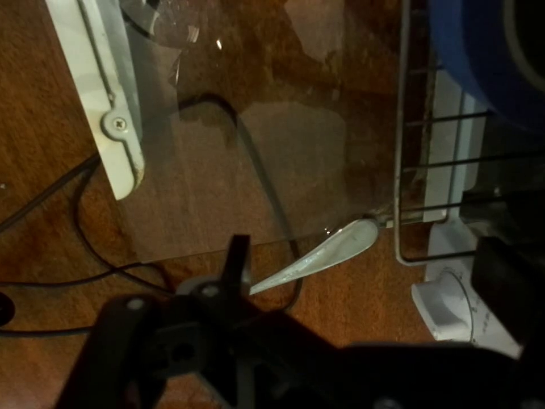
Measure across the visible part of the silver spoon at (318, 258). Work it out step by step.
Physical size ≈ 9.1 cm
Edge pixels: (267, 290), (379, 223)
Size in pixels = sqrt((379 - 267)^2 + (290 - 223)^2) = 131 px
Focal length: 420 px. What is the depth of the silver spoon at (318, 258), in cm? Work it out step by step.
Depth = focal length * physical size / size in pixels = 420 * 9.1 / 131 = 29.2 cm
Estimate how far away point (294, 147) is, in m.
0.242
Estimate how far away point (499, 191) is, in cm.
22.4
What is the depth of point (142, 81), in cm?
21.7
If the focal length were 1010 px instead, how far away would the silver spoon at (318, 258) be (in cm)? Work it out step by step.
Depth = focal length * physical size / size in pixels = 1010 * 9.1 / 131 = 70.2 cm
